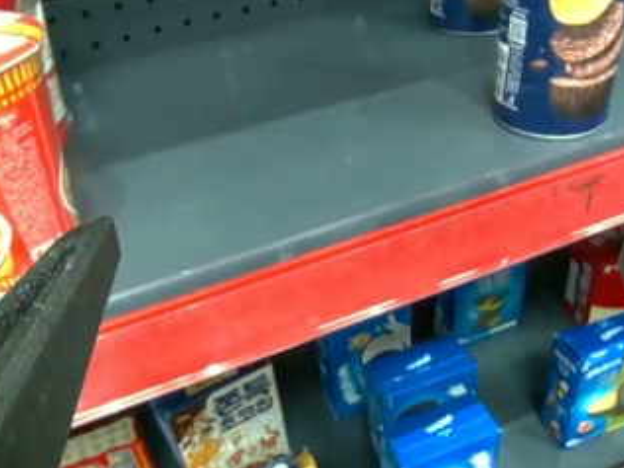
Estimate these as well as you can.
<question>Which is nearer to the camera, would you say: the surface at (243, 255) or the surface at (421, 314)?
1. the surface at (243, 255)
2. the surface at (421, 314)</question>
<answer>1.</answer>
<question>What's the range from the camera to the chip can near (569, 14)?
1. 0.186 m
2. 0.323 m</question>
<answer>2.</answer>
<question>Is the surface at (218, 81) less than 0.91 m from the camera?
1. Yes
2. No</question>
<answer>1.</answer>
